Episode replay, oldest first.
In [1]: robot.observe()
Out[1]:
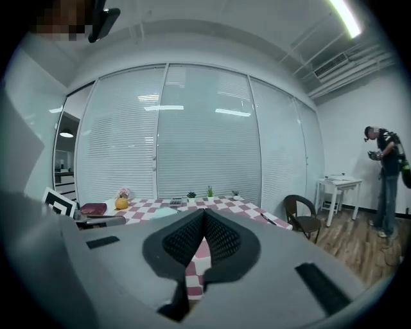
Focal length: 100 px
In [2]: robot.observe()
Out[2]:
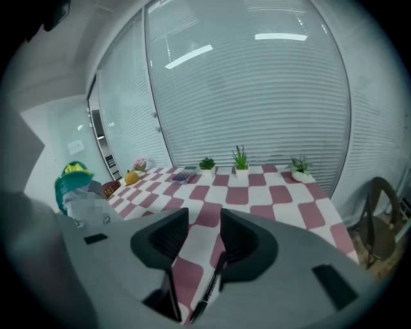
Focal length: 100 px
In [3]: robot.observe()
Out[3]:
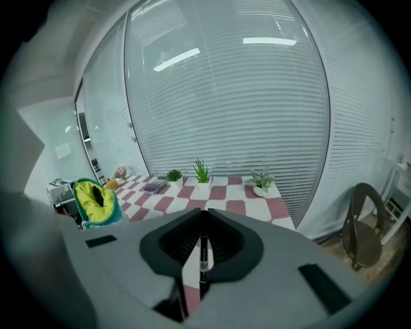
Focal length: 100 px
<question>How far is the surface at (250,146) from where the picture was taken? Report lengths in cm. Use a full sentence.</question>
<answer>The z-distance from the camera to the surface at (250,146) is 41.4 cm.</answer>
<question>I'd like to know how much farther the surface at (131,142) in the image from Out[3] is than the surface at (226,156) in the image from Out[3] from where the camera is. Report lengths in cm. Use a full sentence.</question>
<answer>The additional distance from the camera to the surface at (131,142) in the image from Out[3], beyond the surface at (226,156) in the image from Out[3], is 13.4 cm.</answer>
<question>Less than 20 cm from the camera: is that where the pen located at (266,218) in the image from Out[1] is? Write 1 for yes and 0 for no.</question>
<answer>0</answer>
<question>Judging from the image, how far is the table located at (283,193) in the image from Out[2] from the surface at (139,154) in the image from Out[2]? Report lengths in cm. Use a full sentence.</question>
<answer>The surface at (139,154) in the image from Out[2] lies at a distance from the table located at (283,193) in the image from Out[2] of about 101.7 cm.</answer>
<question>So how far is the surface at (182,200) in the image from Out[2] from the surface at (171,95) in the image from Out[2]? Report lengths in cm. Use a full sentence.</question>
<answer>The surface at (182,200) in the image from Out[2] and the surface at (171,95) in the image from Out[2] are 54.7 cm apart.</answer>
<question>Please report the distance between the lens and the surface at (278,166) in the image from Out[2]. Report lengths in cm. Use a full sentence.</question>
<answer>The distance from the camera to the surface at (278,166) in the image from Out[2] is 39.4 cm.</answer>
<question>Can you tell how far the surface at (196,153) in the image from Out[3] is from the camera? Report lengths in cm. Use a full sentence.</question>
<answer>The surface at (196,153) in the image from Out[3] appears at a camera distance of 50.4 cm.</answer>
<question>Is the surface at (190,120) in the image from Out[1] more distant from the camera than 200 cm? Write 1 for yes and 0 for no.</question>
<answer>0</answer>
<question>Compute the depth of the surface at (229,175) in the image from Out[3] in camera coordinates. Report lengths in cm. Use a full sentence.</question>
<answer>The camera sees the surface at (229,175) in the image from Out[3] at a depth of 49.9 cm.</answer>
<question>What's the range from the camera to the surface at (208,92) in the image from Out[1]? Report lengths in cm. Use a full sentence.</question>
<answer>The depth of the surface at (208,92) in the image from Out[1] is 93.2 cm.</answer>
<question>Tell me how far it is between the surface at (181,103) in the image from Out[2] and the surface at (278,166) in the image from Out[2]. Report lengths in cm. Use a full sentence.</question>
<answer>The actual distance between the surface at (181,103) in the image from Out[2] and the surface at (278,166) in the image from Out[2] is close to 58.8 cm.</answer>
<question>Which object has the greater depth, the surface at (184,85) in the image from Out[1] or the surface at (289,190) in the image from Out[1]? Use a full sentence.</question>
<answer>Measured from the camera, the farther of the surface at (184,85) in the image from Out[1] and the surface at (289,190) in the image from Out[1] is the surface at (289,190) in the image from Out[1].</answer>
